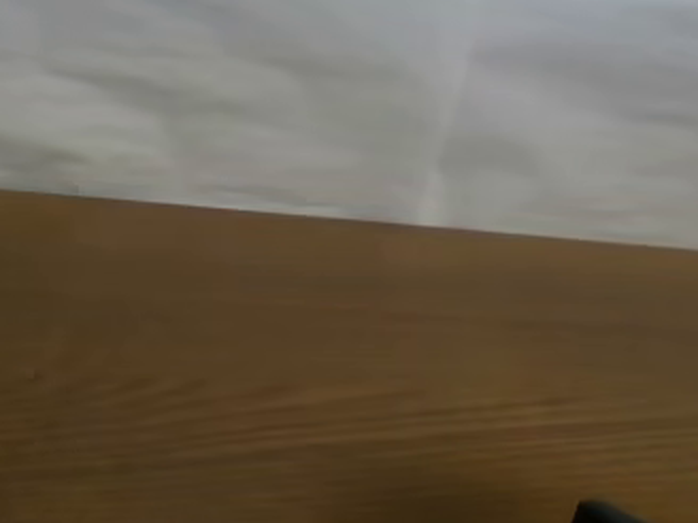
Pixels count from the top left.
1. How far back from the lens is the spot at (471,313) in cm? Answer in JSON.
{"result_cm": 56.1}
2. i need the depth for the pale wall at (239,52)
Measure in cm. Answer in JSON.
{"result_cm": 58.1}
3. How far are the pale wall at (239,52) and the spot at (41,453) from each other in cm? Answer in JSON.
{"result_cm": 38.0}
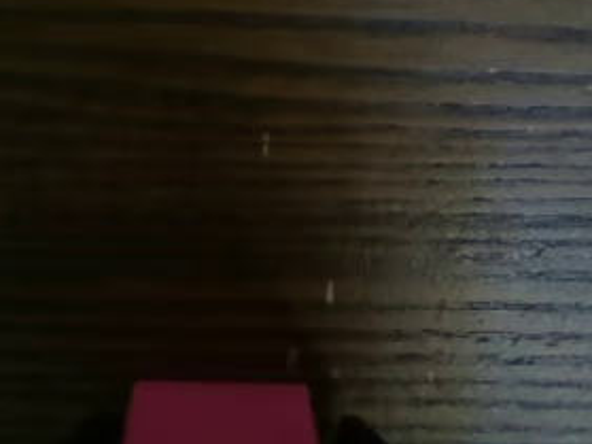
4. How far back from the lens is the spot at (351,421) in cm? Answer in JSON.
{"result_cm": 10.1}
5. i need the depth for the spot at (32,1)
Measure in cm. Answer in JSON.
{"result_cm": 8.6}
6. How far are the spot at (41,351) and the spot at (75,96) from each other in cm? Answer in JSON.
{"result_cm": 3.8}
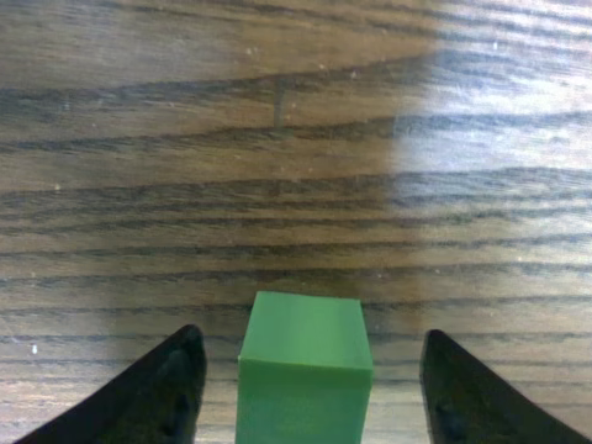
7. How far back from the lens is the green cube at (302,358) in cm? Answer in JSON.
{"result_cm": 7.8}
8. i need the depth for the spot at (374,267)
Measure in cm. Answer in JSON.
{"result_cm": 9.7}
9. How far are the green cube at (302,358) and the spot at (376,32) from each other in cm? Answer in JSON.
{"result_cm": 6.7}
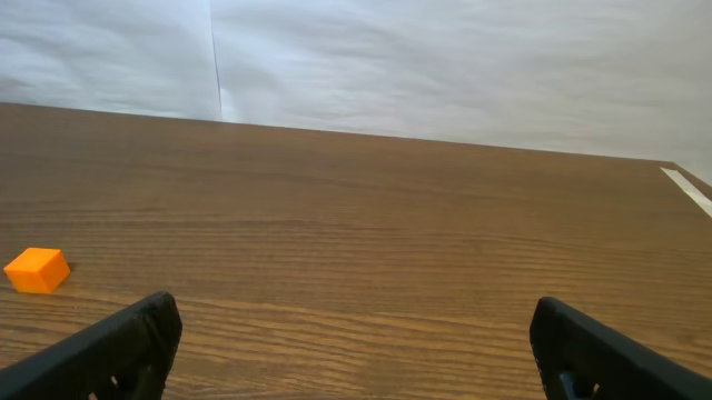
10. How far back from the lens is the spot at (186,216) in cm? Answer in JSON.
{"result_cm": 40.6}
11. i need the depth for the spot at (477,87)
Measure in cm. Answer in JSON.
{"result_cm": 58.4}
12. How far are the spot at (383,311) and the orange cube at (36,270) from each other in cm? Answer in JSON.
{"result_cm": 28.1}
